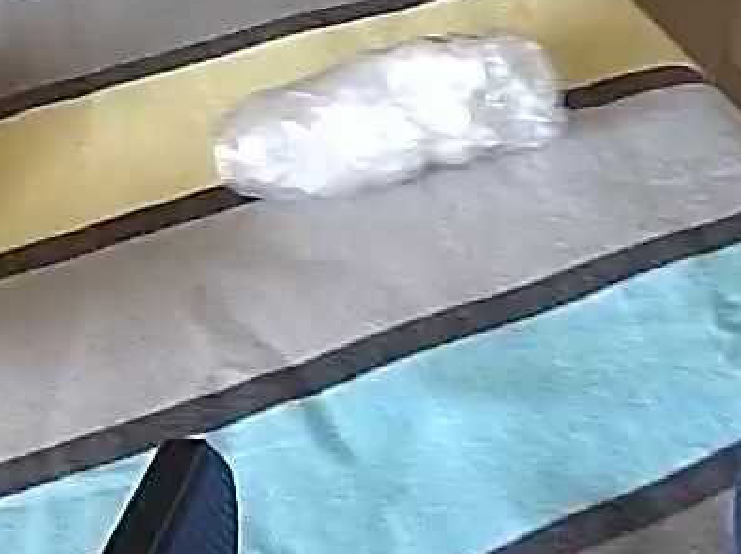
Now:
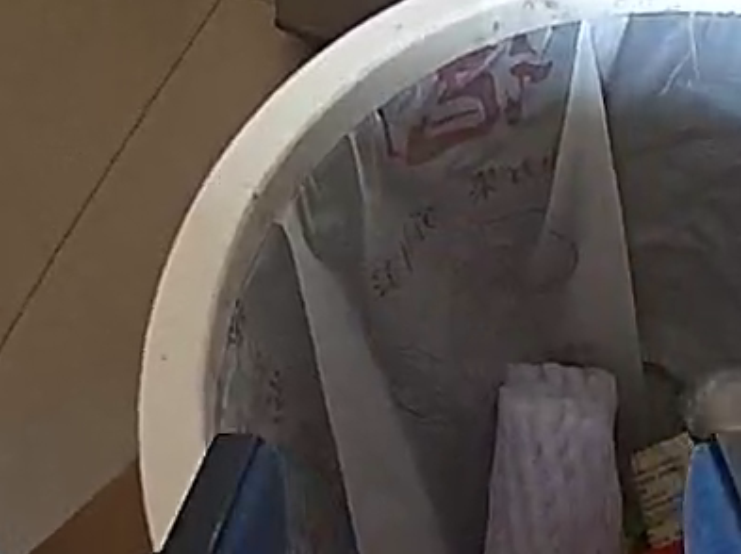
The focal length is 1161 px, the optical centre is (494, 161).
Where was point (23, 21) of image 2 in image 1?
hidden
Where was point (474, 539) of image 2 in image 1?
out of view
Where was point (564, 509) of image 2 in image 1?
out of view
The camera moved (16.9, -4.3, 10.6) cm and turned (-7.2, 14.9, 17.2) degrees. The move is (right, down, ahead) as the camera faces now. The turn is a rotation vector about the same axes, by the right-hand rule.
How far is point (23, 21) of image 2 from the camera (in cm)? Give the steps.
Same point in image 1: hidden, so can't triangulate
Depth: about 92.5 cm
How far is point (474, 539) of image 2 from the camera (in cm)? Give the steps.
Same point in image 1: out of view, so can't triangulate
Depth: about 33.1 cm
